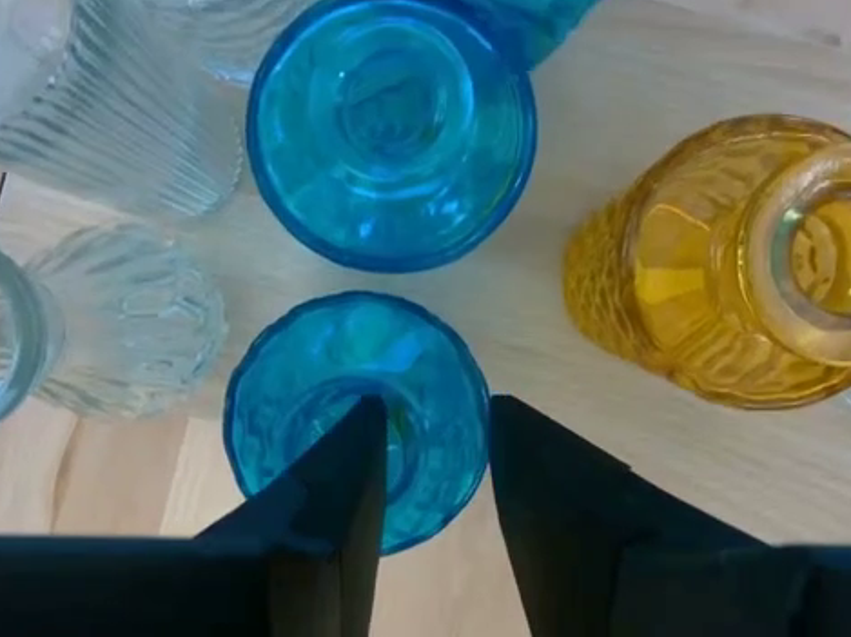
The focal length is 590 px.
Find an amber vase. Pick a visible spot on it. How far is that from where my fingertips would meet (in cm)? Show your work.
Where the fingertips would meet: at (435, 419), depth ≈ 11.0 cm
Amber vase: at (761, 274), depth ≈ 12.0 cm
Ahead = object depth - fingertip depth = 12.0 - 11.0 = 1.0 cm
Right of the fingertips ≈ 6.8 cm
Down from the fingertips ≈ -2.8 cm
Distance = √(ahead² + right² + down²) = √(1.0² + 6.8² + (-2.8)²) = 7.4 cm
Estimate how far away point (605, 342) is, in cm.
19.8
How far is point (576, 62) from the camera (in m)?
0.218
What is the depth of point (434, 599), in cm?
26.2
